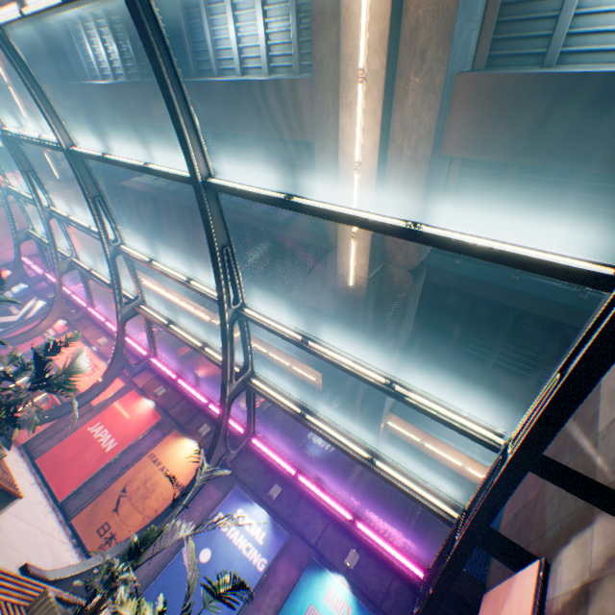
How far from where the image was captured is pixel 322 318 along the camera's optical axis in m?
16.8

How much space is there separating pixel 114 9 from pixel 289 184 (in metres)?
14.2

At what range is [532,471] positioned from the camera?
17.3 ft

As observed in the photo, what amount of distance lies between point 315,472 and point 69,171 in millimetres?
34364

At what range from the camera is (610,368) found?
725 centimetres

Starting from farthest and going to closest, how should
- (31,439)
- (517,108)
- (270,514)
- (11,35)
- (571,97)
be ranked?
(11,35) > (31,439) > (270,514) > (517,108) > (571,97)

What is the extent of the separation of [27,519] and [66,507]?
3.13 metres

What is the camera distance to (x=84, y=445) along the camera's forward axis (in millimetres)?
13086

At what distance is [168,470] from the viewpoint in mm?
12102

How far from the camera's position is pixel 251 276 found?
21.7m

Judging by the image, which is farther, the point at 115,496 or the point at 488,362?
the point at 488,362

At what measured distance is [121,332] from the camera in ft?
45.6

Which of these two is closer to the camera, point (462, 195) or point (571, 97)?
point (571, 97)

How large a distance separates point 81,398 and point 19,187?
91.9ft

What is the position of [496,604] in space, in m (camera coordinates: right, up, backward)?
(3.16, -4.98, -5.14)

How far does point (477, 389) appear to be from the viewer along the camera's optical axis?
13984 mm

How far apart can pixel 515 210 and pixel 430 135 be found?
179 inches

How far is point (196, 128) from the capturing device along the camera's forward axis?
6.07 meters

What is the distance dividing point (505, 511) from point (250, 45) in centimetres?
2084

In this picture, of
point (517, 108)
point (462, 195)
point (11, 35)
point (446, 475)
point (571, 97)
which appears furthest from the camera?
point (446, 475)

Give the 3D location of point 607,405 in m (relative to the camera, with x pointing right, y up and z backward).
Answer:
(6.43, -2.11, -6.58)

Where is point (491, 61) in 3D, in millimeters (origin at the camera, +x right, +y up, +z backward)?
(5526, 7373, -9234)

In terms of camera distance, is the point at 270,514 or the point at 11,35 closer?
the point at 270,514
